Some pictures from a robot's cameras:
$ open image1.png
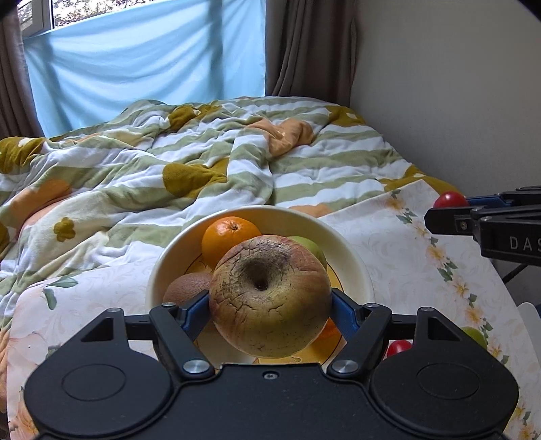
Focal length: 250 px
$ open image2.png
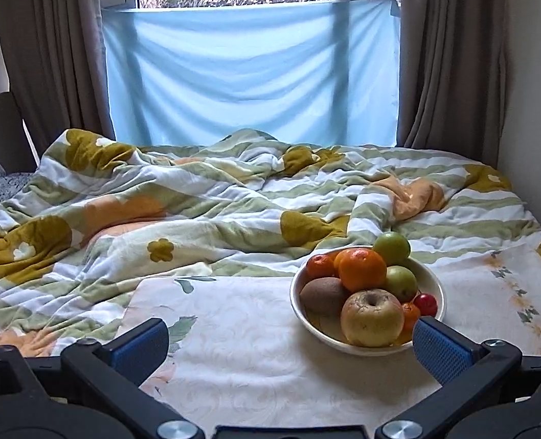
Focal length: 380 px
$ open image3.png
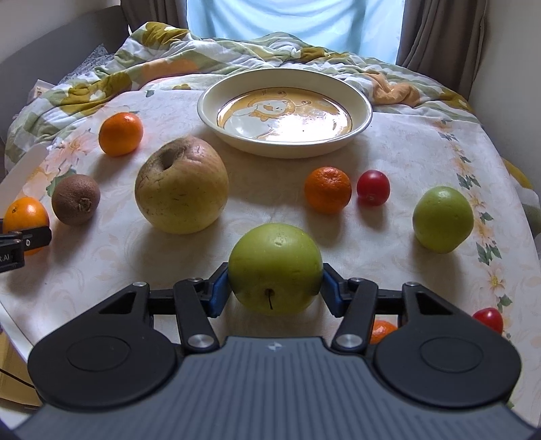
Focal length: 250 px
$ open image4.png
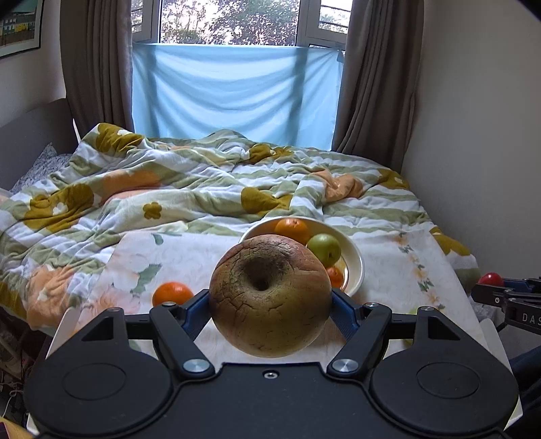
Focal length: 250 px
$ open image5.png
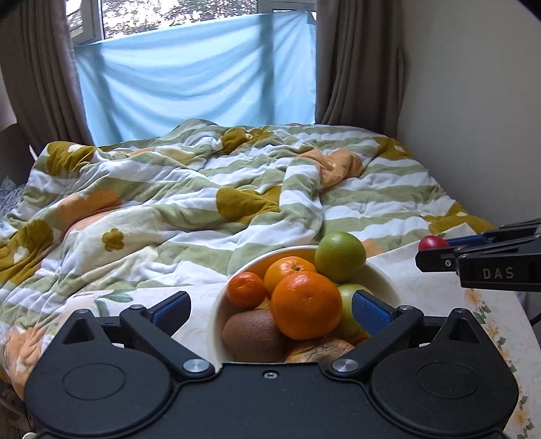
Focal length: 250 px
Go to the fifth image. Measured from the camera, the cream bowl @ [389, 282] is 24.4 cm away.
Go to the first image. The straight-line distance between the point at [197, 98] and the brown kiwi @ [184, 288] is 131.0 cm.
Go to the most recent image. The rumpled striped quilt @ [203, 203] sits 63.3 cm from the camera.
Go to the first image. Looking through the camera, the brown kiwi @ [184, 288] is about 18.9 cm away.
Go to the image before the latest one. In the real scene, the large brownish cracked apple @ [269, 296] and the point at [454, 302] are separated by 41.3 cm, point to point.
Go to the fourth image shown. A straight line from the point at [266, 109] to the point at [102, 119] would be 101.3 cm long.
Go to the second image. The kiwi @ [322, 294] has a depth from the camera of 45.1 cm.
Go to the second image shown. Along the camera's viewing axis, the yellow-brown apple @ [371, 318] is 37.8 cm out.
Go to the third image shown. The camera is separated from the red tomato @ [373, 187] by 19.6 cm.
